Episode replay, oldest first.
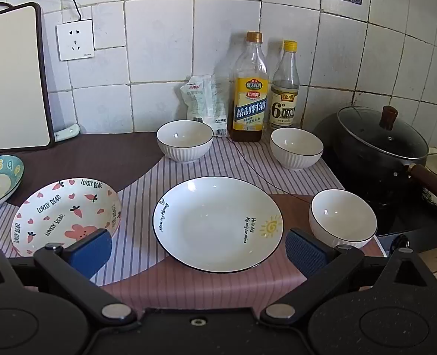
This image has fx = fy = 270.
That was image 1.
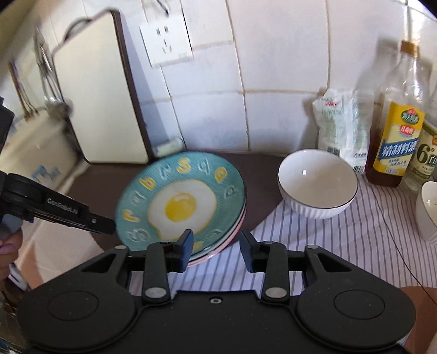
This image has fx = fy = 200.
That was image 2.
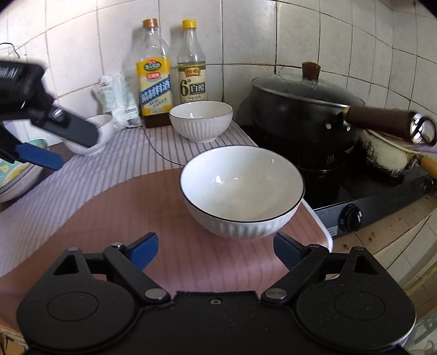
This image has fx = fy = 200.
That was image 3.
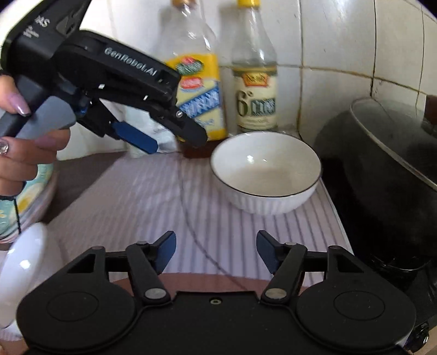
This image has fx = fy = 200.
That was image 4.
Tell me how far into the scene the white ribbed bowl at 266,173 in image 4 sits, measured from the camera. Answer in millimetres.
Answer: 246 mm
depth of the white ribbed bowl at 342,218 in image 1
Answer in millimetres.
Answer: 438 mm
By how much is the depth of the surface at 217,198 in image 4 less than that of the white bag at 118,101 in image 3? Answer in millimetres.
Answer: 155 mm
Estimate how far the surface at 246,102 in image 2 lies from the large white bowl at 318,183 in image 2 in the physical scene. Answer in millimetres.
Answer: 188 mm
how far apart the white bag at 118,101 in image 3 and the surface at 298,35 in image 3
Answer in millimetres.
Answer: 518 mm
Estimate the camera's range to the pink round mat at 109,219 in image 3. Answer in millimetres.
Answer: 227 mm
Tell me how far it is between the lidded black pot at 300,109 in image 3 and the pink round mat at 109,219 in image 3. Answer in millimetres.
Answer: 318 mm
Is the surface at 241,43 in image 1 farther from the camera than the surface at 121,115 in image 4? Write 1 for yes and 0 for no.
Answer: 1
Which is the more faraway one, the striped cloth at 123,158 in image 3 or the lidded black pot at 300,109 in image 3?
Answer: The striped cloth
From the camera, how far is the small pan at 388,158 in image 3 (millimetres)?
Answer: 312 mm
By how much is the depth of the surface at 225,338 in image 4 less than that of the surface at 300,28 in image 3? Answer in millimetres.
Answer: 364 mm
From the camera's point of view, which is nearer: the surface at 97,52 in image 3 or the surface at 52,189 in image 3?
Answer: The surface at 52,189 in image 3
